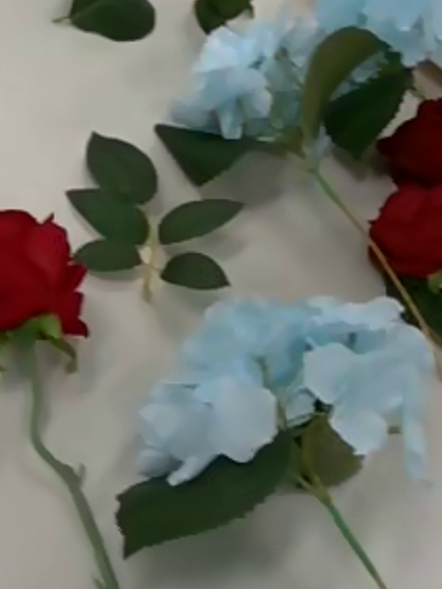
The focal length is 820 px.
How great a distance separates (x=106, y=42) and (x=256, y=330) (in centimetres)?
32.1

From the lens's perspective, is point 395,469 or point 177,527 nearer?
point 177,527

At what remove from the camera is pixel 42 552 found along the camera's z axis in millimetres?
397

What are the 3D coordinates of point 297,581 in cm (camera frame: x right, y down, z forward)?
(4.0, 15.4, 44.9)

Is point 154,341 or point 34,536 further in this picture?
point 154,341

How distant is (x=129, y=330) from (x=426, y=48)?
323mm

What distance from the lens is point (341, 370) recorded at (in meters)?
0.401

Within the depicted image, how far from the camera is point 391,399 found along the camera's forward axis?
0.414 m

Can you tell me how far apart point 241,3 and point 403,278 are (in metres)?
0.279

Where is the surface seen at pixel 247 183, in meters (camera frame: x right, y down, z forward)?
(0.020, -0.084, 0.615)

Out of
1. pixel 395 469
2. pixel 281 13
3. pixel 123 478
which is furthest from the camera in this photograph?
pixel 281 13

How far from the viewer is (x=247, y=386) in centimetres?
41.1

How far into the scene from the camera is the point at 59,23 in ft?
2.054

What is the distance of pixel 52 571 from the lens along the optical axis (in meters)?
0.394

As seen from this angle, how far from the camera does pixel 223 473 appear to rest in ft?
1.275

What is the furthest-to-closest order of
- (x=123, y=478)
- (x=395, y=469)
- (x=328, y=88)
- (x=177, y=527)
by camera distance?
1. (x=328, y=88)
2. (x=395, y=469)
3. (x=123, y=478)
4. (x=177, y=527)

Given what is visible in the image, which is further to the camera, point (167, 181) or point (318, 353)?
point (167, 181)

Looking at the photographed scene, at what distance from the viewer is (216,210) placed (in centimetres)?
53.7

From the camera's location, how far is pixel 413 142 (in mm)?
645

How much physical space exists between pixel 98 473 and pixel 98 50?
35.0 cm

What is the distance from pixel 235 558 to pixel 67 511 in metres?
0.094

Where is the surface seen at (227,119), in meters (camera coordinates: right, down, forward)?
(0.004, -0.123, 0.566)

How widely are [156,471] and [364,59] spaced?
368mm
